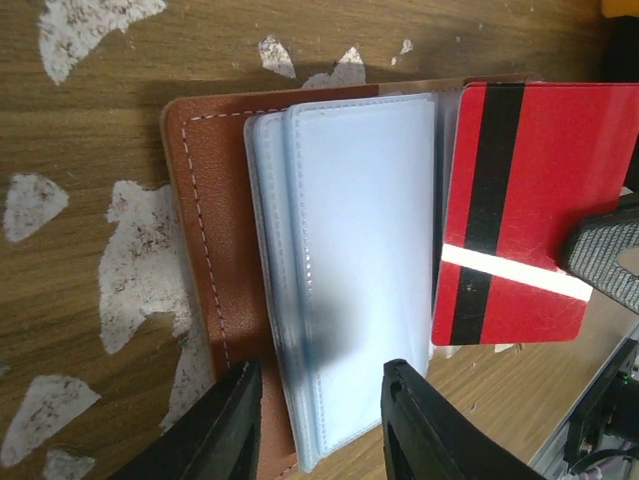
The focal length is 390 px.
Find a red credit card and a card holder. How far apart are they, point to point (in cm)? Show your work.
Red credit card: at (544, 149), depth ≈ 11.3 cm
Card holder: at (342, 170), depth ≈ 8.9 cm
Offset across the image ≈ 6.1 cm
Depth offset = 11.3 − 8.9 = 2.4 cm
Total distance = √(offset across the image² + depth offset²) = √(6.1² + 2.4²) = 6.6 cm
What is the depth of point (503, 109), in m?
0.11
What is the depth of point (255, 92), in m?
0.09
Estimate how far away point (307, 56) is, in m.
0.09
